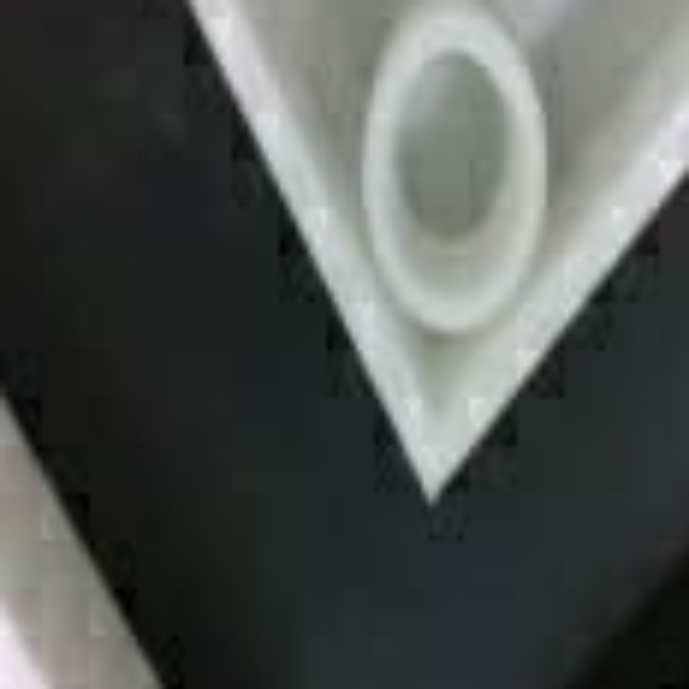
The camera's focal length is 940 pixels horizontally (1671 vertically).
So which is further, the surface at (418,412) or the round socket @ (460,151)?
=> round socket @ (460,151)
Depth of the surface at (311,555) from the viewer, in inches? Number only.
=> 8.2
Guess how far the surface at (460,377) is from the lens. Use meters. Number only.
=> 0.166
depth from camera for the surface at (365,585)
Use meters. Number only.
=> 0.209
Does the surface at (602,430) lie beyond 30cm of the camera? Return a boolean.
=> False
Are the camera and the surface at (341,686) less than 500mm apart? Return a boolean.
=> True
